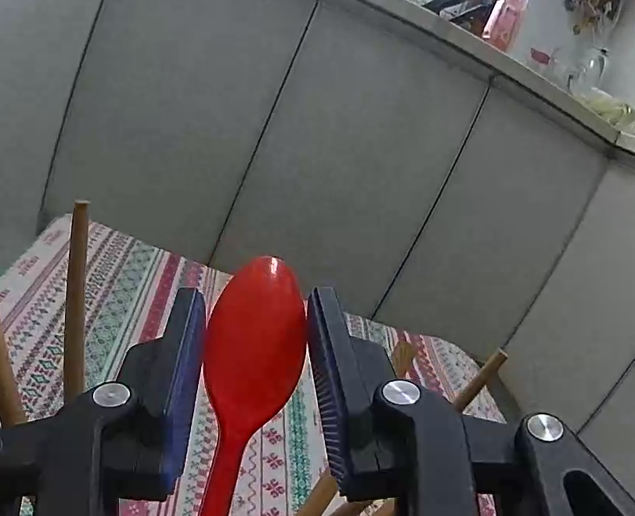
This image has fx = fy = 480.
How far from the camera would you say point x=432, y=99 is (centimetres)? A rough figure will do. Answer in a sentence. Looking through the camera, point x=432, y=99 is about 93 centimetres away.
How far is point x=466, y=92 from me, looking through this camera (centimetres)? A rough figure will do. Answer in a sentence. The distance between the lens and point x=466, y=92 is 93 centimetres.
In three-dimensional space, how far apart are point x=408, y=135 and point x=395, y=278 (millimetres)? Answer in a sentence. Measured in 3D, the distance from point x=408, y=135 to point x=395, y=278 is 328 millimetres.
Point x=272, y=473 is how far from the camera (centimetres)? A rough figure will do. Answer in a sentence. The estimated depth of point x=272, y=473 from the camera is 35 centimetres.
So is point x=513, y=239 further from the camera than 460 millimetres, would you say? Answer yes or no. yes
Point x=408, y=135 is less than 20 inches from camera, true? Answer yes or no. no
